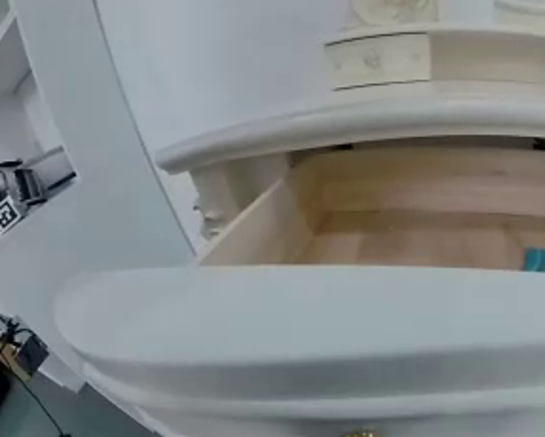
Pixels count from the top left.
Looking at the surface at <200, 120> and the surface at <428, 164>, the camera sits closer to the surface at <428, 164>.
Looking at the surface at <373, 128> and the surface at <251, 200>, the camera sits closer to the surface at <373, 128>.
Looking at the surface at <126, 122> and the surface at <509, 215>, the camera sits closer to the surface at <509, 215>.
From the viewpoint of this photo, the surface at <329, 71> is 51.0 centimetres away.
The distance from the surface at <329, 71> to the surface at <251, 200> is 30.0 centimetres.
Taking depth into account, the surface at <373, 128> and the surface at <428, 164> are 10.9 centimetres apart.
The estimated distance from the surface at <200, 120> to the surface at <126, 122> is 26.4 centimetres.
